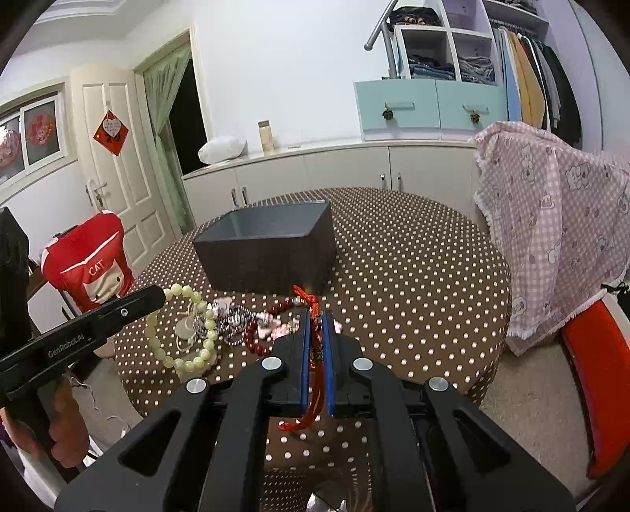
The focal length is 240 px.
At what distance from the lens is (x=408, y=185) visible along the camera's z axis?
38.24 inches

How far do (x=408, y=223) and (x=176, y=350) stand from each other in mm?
346

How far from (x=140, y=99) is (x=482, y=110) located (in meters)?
2.66

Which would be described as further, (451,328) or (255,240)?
(255,240)

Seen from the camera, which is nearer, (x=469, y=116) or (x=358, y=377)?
(x=358, y=377)

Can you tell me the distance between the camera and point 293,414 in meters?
0.07

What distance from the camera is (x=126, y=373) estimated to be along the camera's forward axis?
0.559 ft

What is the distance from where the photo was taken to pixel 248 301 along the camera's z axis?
0.25 m

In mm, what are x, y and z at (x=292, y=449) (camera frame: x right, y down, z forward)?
(-13, 118, 115)

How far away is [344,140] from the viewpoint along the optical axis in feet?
3.94

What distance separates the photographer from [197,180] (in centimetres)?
122.2

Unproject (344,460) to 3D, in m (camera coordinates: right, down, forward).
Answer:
(0.018, 0.120, 0.106)

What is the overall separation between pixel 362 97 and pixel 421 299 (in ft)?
3.34

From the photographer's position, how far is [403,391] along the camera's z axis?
0.229 feet

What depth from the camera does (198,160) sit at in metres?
2.13

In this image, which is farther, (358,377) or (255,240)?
(255,240)

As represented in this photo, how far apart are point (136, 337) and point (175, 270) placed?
0.491 feet

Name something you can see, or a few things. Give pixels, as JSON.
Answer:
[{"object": "red cord charm", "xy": [311, 418]}]
